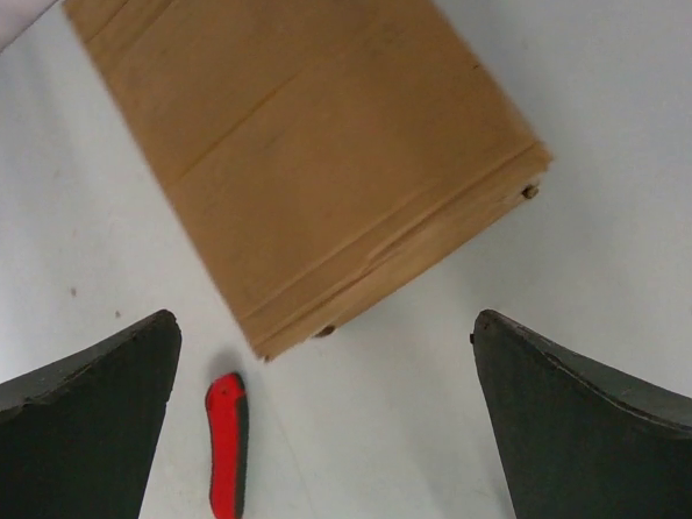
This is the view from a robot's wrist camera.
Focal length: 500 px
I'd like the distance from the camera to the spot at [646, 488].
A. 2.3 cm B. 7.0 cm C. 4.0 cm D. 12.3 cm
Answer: B.
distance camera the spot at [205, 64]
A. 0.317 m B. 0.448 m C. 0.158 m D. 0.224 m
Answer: A.
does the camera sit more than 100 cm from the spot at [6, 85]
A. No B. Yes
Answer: A.
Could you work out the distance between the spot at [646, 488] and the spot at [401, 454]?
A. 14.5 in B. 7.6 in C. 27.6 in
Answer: A.
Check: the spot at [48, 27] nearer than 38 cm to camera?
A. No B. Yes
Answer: A.
